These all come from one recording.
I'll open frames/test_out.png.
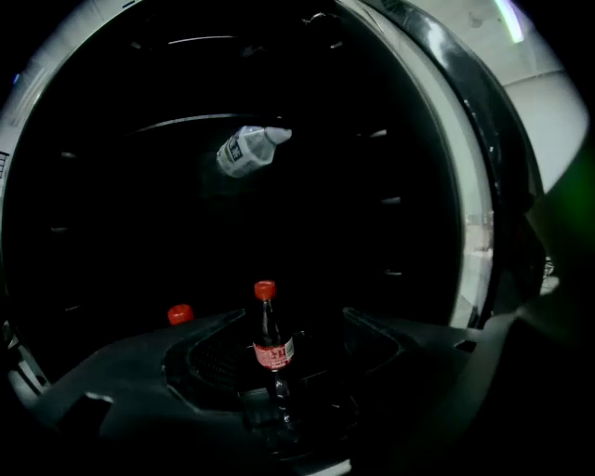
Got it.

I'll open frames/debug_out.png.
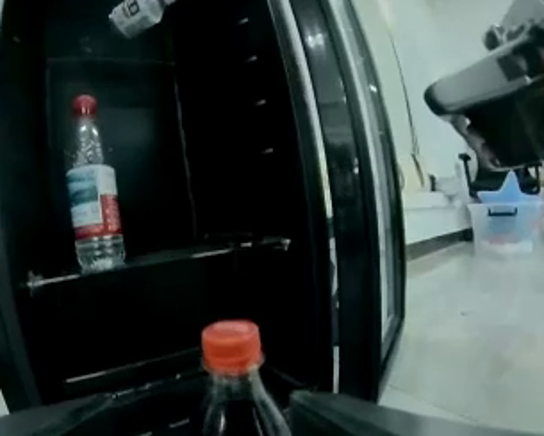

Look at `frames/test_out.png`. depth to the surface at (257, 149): 16.7 centimetres
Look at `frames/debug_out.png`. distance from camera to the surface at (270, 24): 34.2 centimetres
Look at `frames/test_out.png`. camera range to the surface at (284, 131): 15.2 centimetres
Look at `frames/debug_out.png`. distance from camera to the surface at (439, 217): 184.3 centimetres
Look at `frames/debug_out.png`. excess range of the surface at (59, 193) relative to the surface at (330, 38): 8.2 centimetres
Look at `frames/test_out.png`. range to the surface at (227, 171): 20.0 centimetres
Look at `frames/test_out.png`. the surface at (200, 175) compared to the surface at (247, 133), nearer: the surface at (247, 133)
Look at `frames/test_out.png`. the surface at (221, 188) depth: 28.5 centimetres
